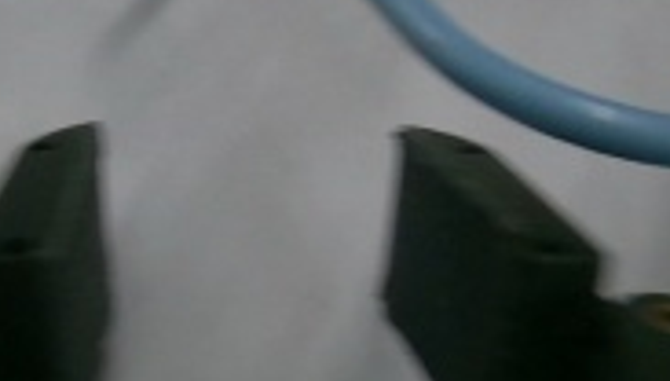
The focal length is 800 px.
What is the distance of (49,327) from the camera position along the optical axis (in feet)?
0.235

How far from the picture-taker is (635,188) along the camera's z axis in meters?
0.156

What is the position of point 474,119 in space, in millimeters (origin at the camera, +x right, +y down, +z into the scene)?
(24, -12, 149)

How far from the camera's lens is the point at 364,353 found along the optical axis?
0.397 feet

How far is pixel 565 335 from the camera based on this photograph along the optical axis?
0.258 feet

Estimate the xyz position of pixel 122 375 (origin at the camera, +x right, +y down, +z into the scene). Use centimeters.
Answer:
(-3.0, 2.6, 10.6)

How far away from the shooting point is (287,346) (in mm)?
117

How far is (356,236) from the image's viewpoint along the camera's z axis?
5.15 inches

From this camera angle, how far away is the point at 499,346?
0.078m

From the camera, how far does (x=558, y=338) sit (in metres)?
0.078

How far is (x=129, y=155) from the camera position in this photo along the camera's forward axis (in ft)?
0.394
